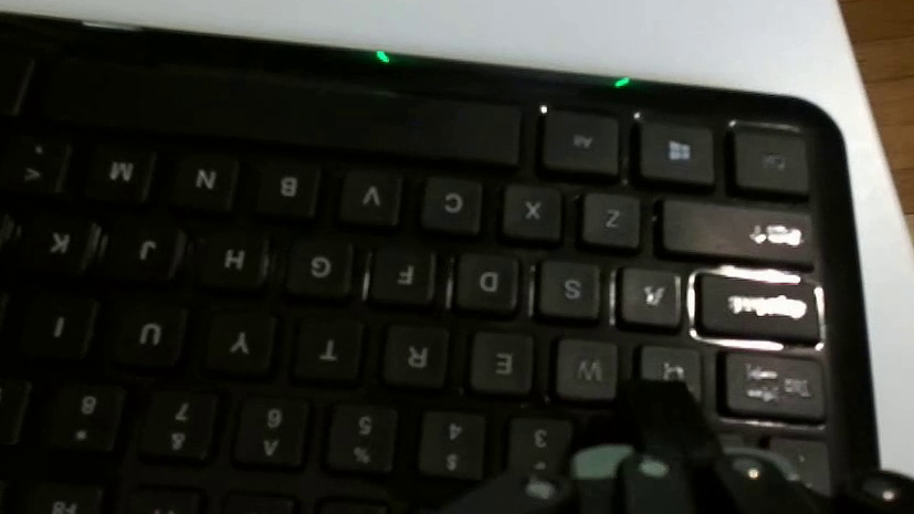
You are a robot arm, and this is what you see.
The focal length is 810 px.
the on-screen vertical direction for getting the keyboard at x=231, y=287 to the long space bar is up
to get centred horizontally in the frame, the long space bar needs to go right.
